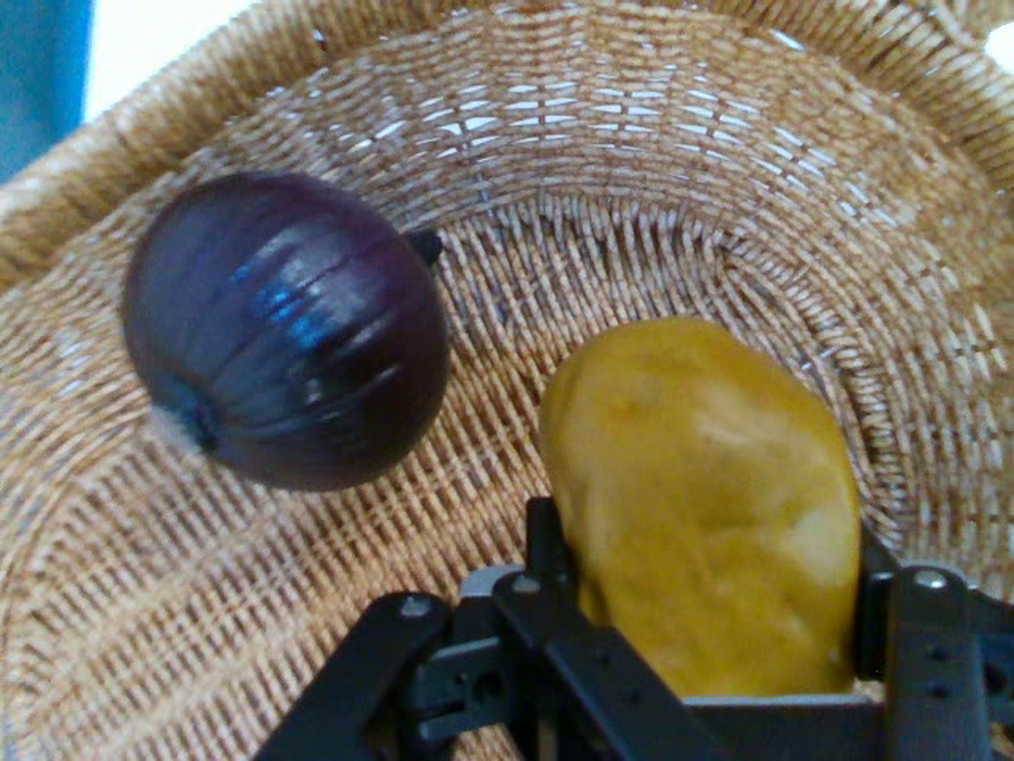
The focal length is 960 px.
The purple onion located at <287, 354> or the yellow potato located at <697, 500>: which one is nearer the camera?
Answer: The yellow potato
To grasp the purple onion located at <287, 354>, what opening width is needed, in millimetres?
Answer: 74 mm
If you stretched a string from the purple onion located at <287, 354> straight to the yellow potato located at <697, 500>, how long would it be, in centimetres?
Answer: 8.9 cm
